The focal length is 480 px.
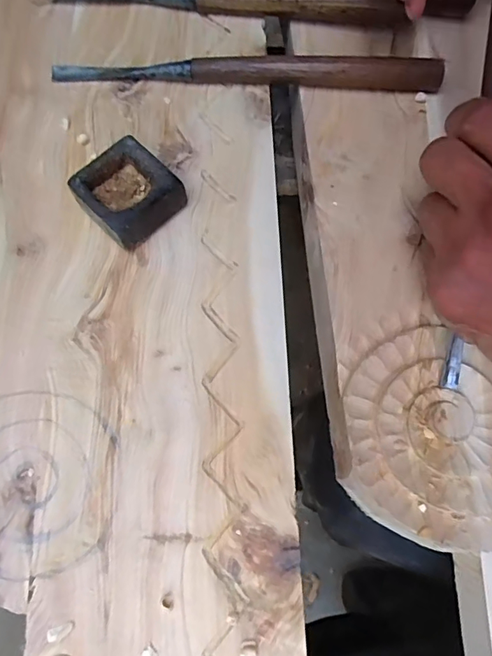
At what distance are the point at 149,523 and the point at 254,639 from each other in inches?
2.80

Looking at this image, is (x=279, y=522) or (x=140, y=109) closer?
(x=279, y=522)

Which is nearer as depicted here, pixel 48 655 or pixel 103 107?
pixel 48 655

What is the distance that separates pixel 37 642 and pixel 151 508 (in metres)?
0.076

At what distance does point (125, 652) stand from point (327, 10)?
0.386 metres

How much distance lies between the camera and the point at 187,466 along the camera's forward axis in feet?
0.808

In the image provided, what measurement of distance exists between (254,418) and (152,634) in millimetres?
110

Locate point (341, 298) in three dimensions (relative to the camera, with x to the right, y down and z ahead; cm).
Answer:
(5.3, -1.6, 26.9)

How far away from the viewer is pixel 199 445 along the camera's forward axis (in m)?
0.249

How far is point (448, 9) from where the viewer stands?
0.329 meters

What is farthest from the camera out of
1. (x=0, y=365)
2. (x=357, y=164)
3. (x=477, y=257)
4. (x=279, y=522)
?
(x=357, y=164)

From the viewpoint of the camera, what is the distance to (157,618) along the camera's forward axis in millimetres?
226

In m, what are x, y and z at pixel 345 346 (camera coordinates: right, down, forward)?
(0.054, 0.010, 0.262)

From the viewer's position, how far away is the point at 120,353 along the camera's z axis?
0.265 meters

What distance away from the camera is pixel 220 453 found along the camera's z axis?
0.247 m

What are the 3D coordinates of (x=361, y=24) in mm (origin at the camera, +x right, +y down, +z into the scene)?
(77, -204, 325)

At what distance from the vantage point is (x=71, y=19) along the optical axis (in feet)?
1.116

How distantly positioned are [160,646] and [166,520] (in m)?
0.054

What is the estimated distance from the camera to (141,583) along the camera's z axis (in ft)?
0.754

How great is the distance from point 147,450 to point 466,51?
1.092 feet

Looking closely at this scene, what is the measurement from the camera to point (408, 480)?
24.1 centimetres

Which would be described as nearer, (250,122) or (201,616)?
(201,616)

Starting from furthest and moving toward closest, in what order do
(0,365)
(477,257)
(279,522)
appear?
1. (0,365)
2. (279,522)
3. (477,257)
